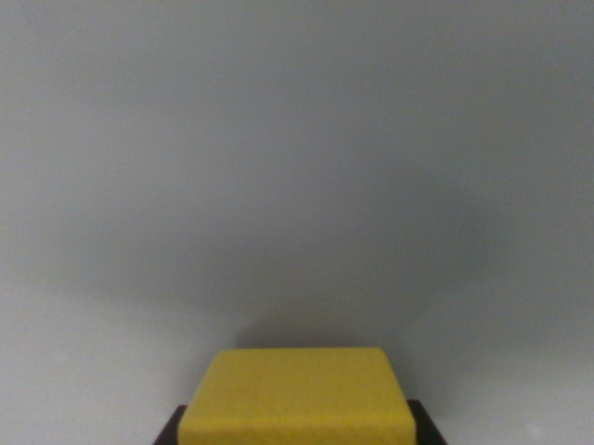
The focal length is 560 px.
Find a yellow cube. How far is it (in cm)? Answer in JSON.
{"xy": [329, 396], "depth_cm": 11.5}
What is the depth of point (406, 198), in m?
0.14
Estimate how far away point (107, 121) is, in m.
0.14
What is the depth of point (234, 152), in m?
0.14
